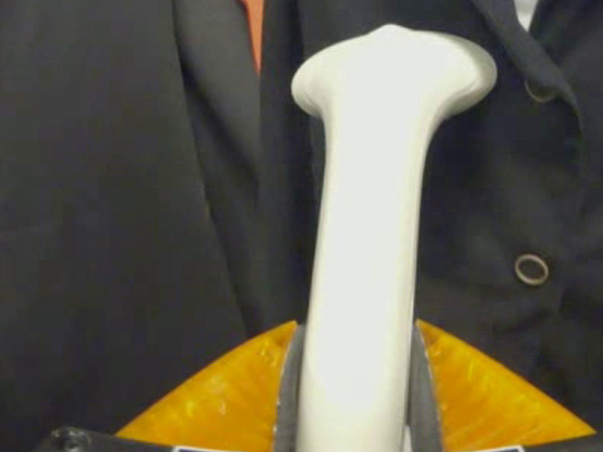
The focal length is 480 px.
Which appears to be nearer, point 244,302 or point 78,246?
point 78,246

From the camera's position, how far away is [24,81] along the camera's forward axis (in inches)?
27.58

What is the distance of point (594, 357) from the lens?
26.7cm

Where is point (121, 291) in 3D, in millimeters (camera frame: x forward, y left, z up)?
(1019, 401, -182)

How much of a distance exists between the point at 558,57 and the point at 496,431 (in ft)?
0.734

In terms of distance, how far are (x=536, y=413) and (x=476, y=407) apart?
0.046 ft

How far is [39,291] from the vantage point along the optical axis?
0.865 metres

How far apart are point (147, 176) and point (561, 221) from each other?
885mm

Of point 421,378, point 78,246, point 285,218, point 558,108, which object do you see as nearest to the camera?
point 421,378

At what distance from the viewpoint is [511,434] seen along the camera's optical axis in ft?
0.285

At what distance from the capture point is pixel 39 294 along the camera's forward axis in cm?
86.5

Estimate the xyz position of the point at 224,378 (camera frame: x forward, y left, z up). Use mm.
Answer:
(118, 21, -46)

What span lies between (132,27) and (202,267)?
669 mm

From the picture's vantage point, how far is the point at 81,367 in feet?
3.256

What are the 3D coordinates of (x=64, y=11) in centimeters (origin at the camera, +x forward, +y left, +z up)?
(70.4, 44.3, 40.8)

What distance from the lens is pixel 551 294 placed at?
26.8 centimetres

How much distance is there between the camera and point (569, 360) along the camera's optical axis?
28.0 cm

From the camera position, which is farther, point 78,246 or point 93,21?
point 78,246

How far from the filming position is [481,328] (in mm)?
305

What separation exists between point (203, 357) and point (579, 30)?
127.8cm

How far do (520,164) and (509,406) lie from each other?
19.8 centimetres

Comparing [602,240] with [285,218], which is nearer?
[602,240]

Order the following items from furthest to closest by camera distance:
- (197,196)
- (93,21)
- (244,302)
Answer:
(244,302)
(197,196)
(93,21)
